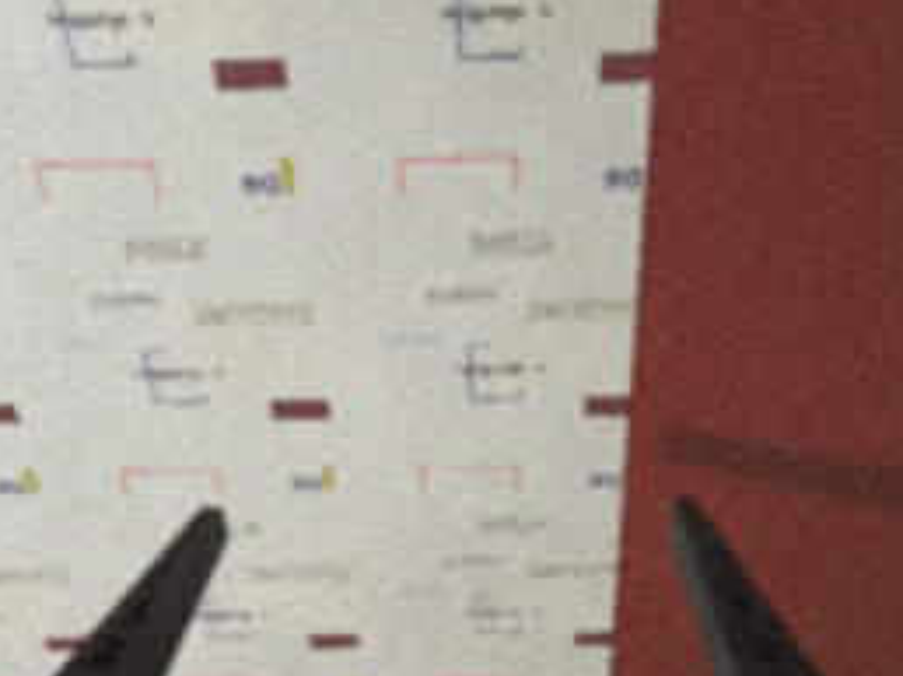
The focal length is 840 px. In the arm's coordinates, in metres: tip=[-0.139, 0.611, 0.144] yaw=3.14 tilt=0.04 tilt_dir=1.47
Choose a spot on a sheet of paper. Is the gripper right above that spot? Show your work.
Sheet of paper: pixel (236, 323)
Where the gripper would land: (460, 361)
Offset right in the image ≈ -0.057 m
Offset up in the image ≈ 0.012 m
Image right, in the arm's axes = (cos(yaw), sin(yaw)) = (cos(3.14), sin(3.14)) = (-1.000, 0.002)
Image up, in the arm's axes = (-sin(yaw), cos(yaw)) = (-0.002, -1.000)
Move = offset right × image right + offset up × image up = -0.057 × (-1.000, 0.002) + 0.012 × (-0.002, -1.000) = (0.057, -0.012) m
Target = tip + move = (-0.139, 0.611) + (0.057, -0.012) = (-0.082, 0.599) m
Length of the move = √(0.057² + (-0.012)²) = 0.058 m
Lined up (within 0.02 m)? 0.058 ≥ 0.02, so no
